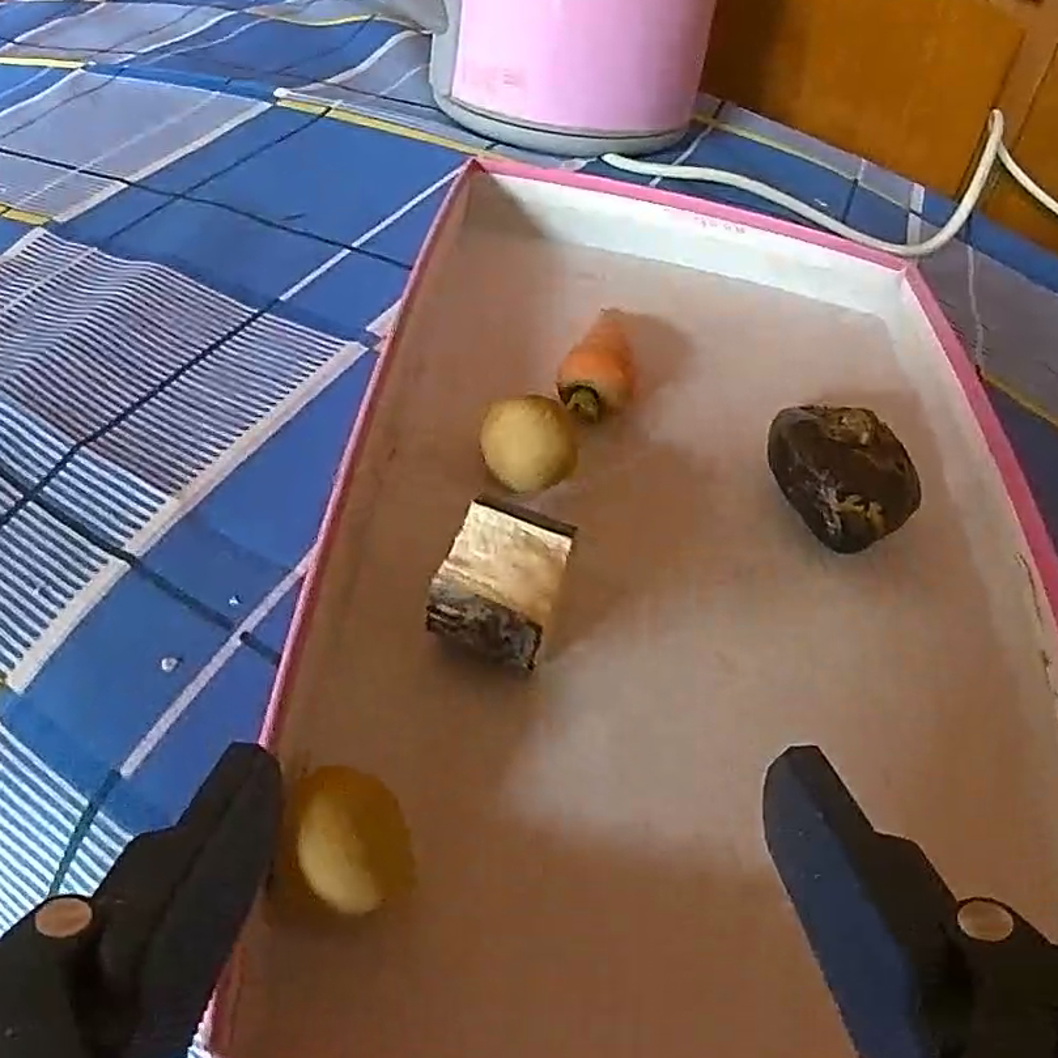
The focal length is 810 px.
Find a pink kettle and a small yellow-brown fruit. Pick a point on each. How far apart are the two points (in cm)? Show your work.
Pink kettle: pixel (566, 12), depth ≈ 30.6 cm
Small yellow-brown fruit: pixel (530, 437), depth ≈ 19.1 cm
Gap across the image ≈ 21.4 cm
Depth gap = 30.6 - 19.1 = 11.5 cm
Straight-line distance = √(gap across the image² + depth gap²) = √(21.4² + 11.5²) = 24.3 cm
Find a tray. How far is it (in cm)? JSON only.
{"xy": [595, 963], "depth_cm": 13.5}
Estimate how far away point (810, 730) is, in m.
0.173
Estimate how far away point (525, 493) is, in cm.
20.6
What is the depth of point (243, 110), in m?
0.360
